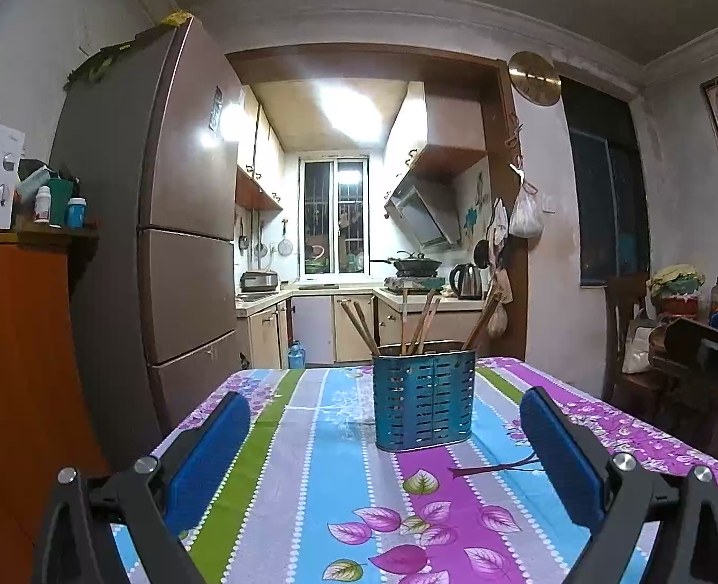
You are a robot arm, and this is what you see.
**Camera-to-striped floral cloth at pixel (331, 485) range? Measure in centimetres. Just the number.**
34.7

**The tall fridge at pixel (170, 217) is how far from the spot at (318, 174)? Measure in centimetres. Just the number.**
304.8

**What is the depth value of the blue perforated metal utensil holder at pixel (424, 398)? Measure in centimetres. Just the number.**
41.8

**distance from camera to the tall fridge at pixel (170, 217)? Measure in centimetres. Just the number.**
78.8

